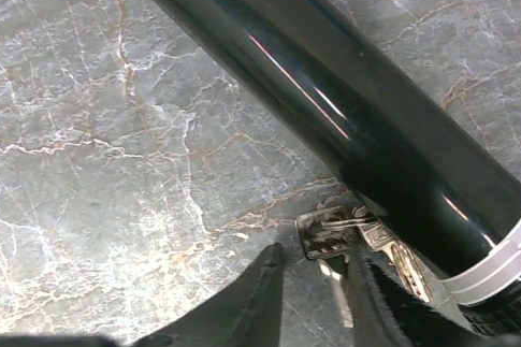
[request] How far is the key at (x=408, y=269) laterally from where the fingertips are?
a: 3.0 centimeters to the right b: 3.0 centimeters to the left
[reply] a
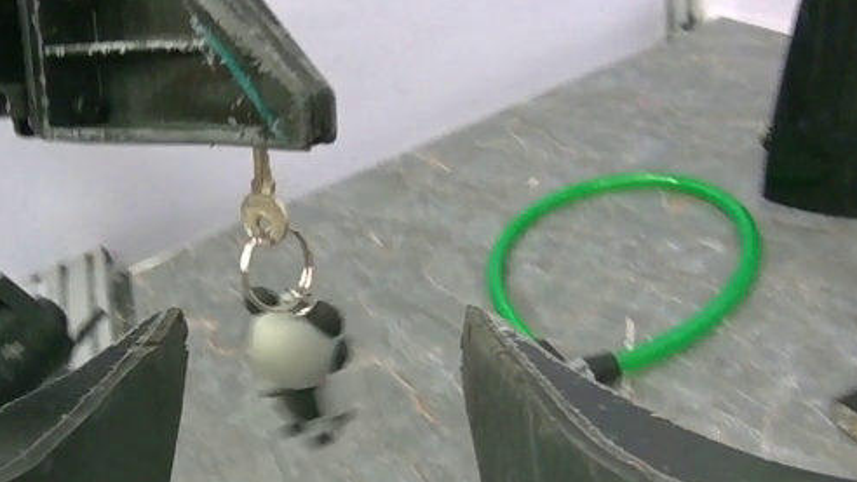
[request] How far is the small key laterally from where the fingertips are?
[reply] 1.5 centimeters to the left
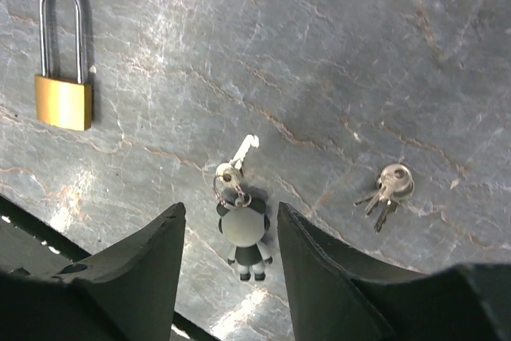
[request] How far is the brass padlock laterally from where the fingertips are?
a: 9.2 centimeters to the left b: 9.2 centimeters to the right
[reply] a
